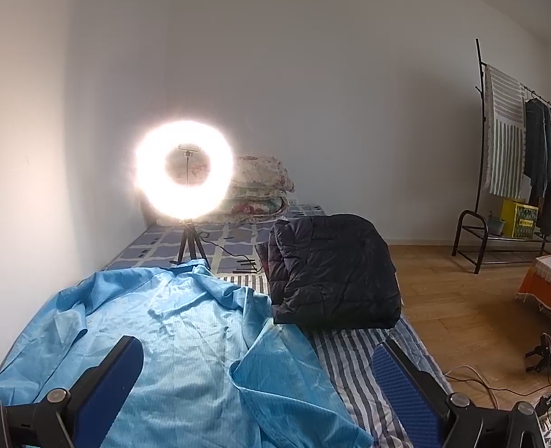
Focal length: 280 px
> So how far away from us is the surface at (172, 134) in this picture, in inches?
30.7 in
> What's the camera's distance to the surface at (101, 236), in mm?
959 mm
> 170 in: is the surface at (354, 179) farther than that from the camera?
no
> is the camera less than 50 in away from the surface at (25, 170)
yes
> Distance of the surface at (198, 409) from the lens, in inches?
14.2 in
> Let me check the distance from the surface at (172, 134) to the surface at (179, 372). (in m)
0.665 m
